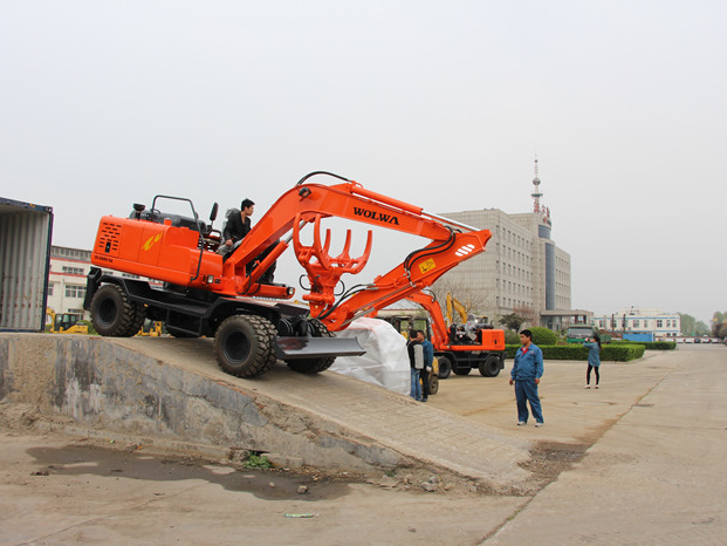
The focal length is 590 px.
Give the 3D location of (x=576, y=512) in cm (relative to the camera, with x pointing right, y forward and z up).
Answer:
(195, 535, -219)

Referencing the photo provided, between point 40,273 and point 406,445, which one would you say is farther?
point 40,273

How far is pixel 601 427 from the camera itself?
33.9 ft

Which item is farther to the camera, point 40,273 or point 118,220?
point 40,273

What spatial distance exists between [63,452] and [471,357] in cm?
1557

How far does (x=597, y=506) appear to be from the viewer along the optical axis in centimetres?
555

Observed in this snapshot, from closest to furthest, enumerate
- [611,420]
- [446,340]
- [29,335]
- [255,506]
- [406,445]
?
[255,506] < [406,445] < [29,335] < [611,420] < [446,340]

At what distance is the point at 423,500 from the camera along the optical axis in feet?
18.7

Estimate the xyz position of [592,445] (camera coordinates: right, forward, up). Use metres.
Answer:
(3.35, 8.54, -2.52)

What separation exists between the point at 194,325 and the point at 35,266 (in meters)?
4.90

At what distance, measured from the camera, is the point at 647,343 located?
212 feet

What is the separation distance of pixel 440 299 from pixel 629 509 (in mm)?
52692

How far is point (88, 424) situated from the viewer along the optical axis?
28.2 ft

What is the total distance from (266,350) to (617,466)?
4719mm

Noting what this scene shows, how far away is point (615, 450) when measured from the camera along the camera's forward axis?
26.9 feet

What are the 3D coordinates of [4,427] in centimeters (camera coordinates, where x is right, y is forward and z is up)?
(-560, 917, -240)

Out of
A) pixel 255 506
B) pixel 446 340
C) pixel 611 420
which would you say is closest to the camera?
pixel 255 506

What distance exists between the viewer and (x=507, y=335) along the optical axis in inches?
1818

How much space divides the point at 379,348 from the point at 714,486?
7132mm

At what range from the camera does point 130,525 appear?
4.90 metres

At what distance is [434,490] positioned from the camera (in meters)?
5.99

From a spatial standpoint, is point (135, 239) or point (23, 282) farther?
point (23, 282)

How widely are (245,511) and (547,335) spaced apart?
38715 mm
